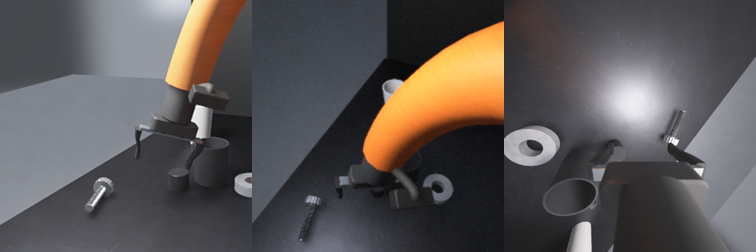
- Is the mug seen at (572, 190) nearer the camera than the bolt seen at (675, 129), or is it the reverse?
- The mug
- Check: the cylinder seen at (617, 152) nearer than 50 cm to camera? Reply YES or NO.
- YES
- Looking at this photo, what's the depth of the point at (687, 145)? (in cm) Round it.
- About 31 cm
